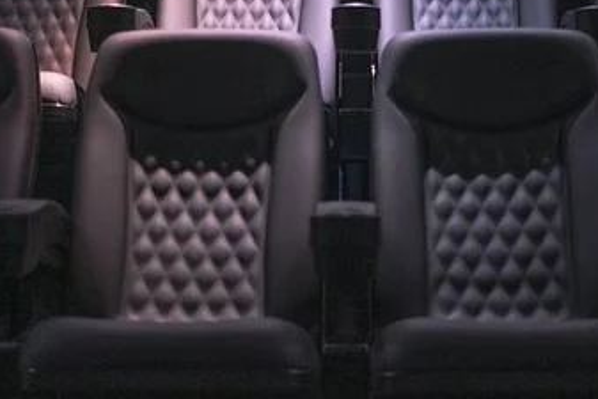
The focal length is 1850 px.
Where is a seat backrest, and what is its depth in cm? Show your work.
Location: (495, 176)
Endpoints: (485, 34), (506, 318)
Size in pixels = √((506 − 485)² + (318 − 34)²) = 285 px
True size ≈ 64.6 cm
Depth = focal length × true size ÷ size in pixels = 1850 × 64.6 ÷ 285 = 419.3 cm
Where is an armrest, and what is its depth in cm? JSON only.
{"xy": [13, 238], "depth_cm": 368.3}
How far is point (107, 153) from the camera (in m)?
4.170
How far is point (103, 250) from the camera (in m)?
4.070
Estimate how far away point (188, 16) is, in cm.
529.5
